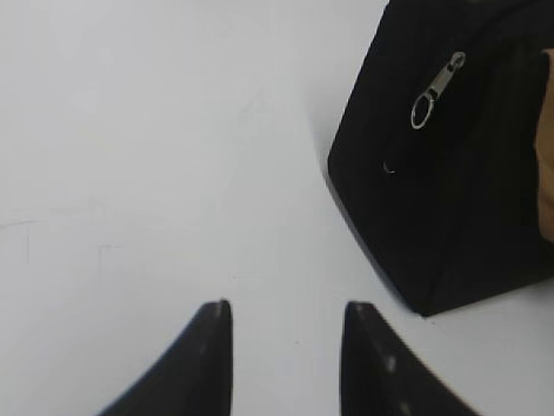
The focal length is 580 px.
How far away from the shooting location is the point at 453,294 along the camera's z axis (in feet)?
1.27

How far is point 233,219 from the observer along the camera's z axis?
0.46 metres

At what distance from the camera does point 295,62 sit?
1.946 ft

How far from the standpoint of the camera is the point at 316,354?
38.4cm

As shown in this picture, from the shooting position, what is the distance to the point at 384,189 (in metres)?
0.39

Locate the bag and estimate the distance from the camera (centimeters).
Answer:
(465,185), 32.3 centimeters

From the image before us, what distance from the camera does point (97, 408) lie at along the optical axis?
358 millimetres

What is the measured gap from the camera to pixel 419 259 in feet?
1.24

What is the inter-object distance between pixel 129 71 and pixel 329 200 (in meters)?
0.25

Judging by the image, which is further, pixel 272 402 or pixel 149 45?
pixel 149 45

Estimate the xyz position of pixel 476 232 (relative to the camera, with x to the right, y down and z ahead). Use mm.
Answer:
(119, 14, 344)

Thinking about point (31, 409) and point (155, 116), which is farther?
point (155, 116)

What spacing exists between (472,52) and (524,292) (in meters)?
0.20

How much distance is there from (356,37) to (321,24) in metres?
0.04

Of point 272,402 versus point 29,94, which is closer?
point 272,402

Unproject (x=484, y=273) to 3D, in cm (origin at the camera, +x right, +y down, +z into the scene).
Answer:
(13.4, 4.2, 37.7)

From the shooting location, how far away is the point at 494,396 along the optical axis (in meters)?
0.37

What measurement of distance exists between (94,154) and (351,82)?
0.837 ft
